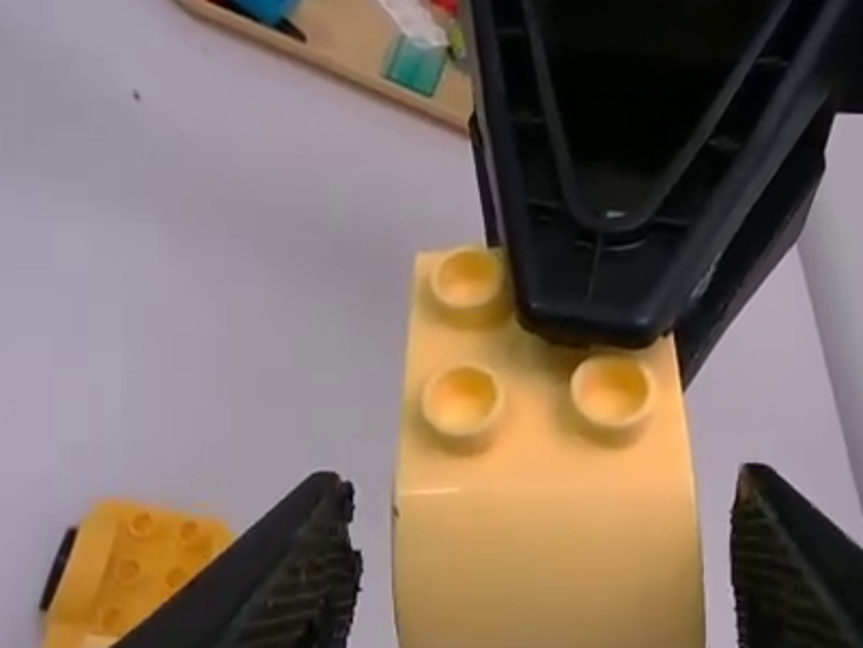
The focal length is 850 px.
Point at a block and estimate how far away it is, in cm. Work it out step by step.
Pixel: (547, 588)
Endpoints: (396, 472), (691, 460)
Apparent size = √((691 - 396)² + (472 - 460)²) = 295 px
Real size ≈ 3.1 cm
Depth = focal length × real size / apparent size = 850 × 3.1 / 295 = 8.9 cm
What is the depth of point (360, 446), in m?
0.38
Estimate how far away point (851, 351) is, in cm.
62.6
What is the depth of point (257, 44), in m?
0.49
